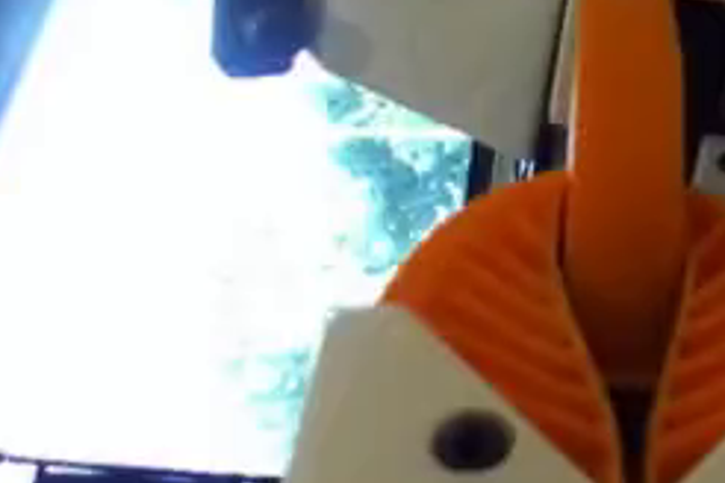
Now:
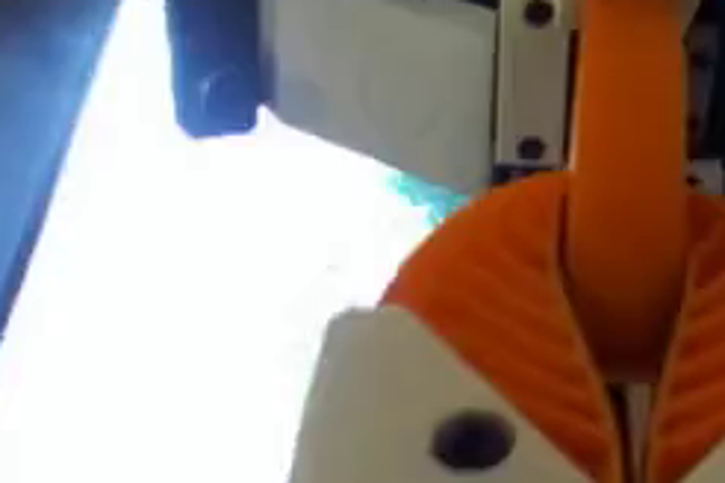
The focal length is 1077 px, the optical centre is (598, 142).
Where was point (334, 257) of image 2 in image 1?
[280, 222]
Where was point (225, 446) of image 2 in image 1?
[154, 403]
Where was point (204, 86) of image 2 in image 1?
[251, 23]
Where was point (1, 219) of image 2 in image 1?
out of view
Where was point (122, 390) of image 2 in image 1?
[51, 338]
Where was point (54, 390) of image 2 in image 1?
out of view
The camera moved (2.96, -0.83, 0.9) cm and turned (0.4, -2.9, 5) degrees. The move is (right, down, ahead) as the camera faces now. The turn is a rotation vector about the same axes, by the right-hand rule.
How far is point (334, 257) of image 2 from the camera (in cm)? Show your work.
Match in image 1: (280, 222)
Lens distortion: small
Without the rotation = (280, 222) rotated by (-0.4, 2.9, -5) degrees = (347, 253)
Shift in x = 347 − 334 = 13 px
Pixels from centre = 347 − 598 = -251 px
Depth = (focal length × move right − pixels from centre × move ahead) / shift = (1077 × 2.96 − (-251) × 0.9) / 13 = (3187.92 − (-225.9)) / 13 = 3413.82 / 13 = 262.6 cm
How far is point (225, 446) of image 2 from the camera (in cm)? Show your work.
Match in image 1: (154, 403)
Lens distortion: small
Without the rotation = (154, 403) rotated by (-0.4, 2.9, -5) degrees = (240, 441)
Shift in x = 240 − 225 = 15 px
Pixels from centre = 240 − 598 = -358 px
Depth = (focal length × move right − pixels from centre × move ahead) / shift = (1077 × 2.96 − (-358) × 0.9) / 15 = (3187.92 − (-322.2)) / 15 = 3510.12 / 15 = 234.0 cm
